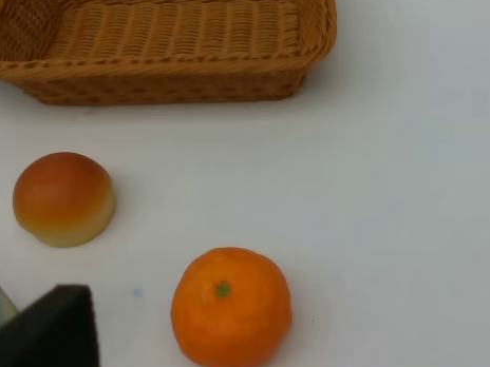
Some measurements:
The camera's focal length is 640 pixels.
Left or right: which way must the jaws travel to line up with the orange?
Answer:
left
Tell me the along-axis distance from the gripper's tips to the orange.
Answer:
about 0.203 meters
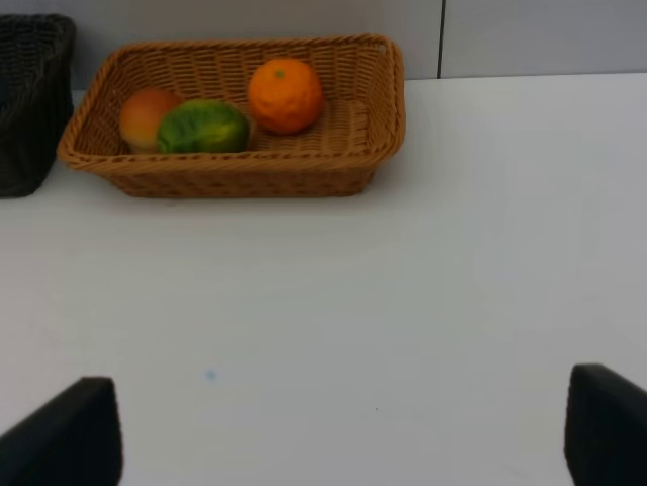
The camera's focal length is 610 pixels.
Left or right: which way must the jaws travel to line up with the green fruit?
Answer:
left
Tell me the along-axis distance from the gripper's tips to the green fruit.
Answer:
about 0.428 meters
